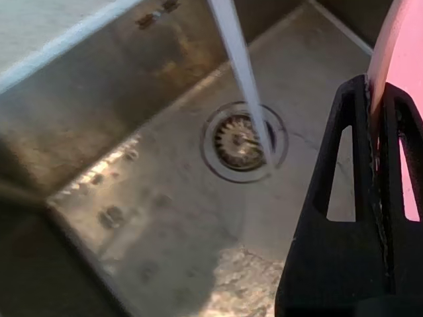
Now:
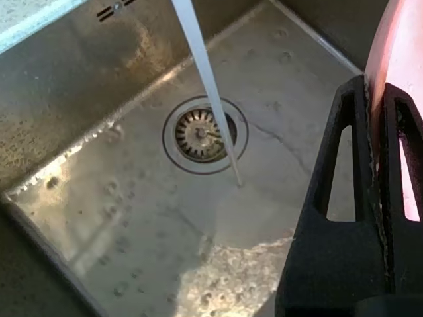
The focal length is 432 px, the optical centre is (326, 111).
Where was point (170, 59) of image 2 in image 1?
[209, 64]
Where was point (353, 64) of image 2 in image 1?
hidden
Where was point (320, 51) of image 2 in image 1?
[361, 56]
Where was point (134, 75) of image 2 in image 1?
[173, 81]
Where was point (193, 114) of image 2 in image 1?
[231, 120]
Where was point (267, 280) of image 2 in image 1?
hidden
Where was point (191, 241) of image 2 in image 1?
[228, 252]
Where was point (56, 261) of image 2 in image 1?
[92, 263]
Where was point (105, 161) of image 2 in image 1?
[144, 167]
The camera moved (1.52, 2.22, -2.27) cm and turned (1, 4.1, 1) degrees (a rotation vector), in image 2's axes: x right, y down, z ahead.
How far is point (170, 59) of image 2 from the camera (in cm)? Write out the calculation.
Same point in image 1: (209, 64)
Lens distortion: small
Corrected for the turn = (209, 64) rotated by (-1, -4.1, -1) degrees = (175, 73)
Parallax in y = 73 − 59 = 14 px
Pixels from centre = 73 − 111 = -38 px
Depth = (focal length × move down − pixels from centre × move ahead) ÷ parallax = (432 × 2.22 − (-38) × (-2.27)) ÷ 14 = (959.04 − 86.26) ÷ 14 = 872.78 ÷ 14 = 62.3 cm
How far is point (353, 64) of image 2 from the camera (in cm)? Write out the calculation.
Same point in image 1: hidden, so can't triangulate
Estimated depth ≈ 69.2 cm
